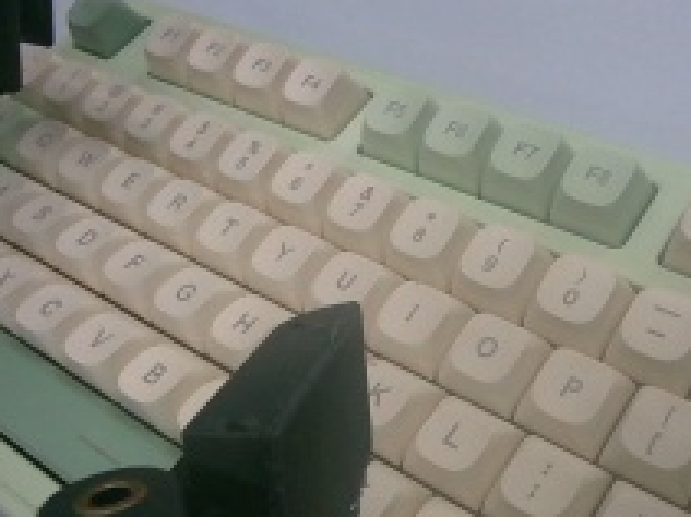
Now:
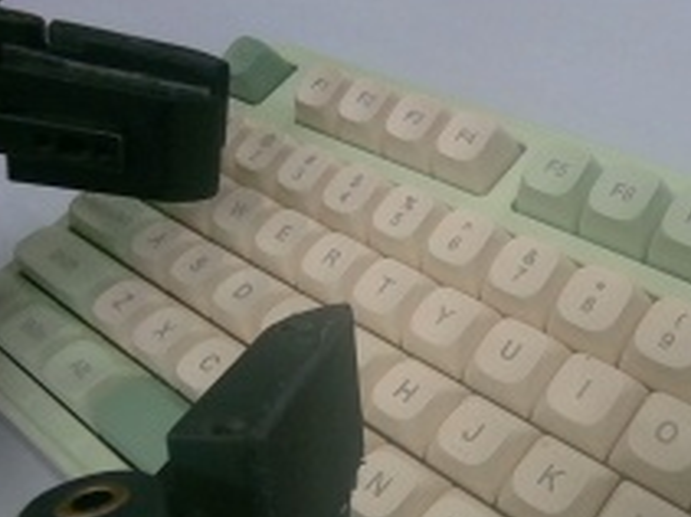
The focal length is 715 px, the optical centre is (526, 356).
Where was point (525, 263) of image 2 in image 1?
[362, 199]
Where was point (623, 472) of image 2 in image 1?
[449, 389]
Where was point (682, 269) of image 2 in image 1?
[512, 201]
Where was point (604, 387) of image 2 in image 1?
[431, 310]
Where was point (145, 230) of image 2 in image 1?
out of view
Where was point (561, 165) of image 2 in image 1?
[400, 106]
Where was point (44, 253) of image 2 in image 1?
out of view
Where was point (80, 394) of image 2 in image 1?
out of view
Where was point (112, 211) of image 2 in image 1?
out of view
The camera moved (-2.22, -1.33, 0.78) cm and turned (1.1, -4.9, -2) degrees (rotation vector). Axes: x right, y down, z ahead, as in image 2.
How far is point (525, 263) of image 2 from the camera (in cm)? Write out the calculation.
Same point in image 1: (362, 199)
Lens distortion: small
Without the rotation = (362, 199) rotated by (-1.1, 4.9, 2) degrees = (431, 211)
Disparity in x = 431 − 525 = -94 px
Pixels from centre = 431 − 526 = -95 px
Depth = (focal length × move right − pixels from centre × move ahead) ÷ disparity = (715 × (-2.22) − (-95) × 0.78) ÷ (-94) = (-1587.3 − (-74.1)) ÷ (-94) = -1513.2 ÷ (-94) = 16.1 cm
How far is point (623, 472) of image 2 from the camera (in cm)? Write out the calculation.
Same point in image 1: (449, 389)
Lens distortion: small
Without the rotation = (449, 389) rotated by (-1.1, 4.9, 2) degrees = (509, 401)
Disparity in x = 509 − 623 = -114 px
Pixels from centre = 509 − 526 = -17 px
Depth = (focal length × move right − pixels from centre × move ahead) ÷ disparity = (715 × (-2.22) − (-17) × 0.78) ÷ (-114) = (-1587.3 − (-13.26)) ÷ (-114) = -1574.04 ÷ (-114) = 13.8 cm
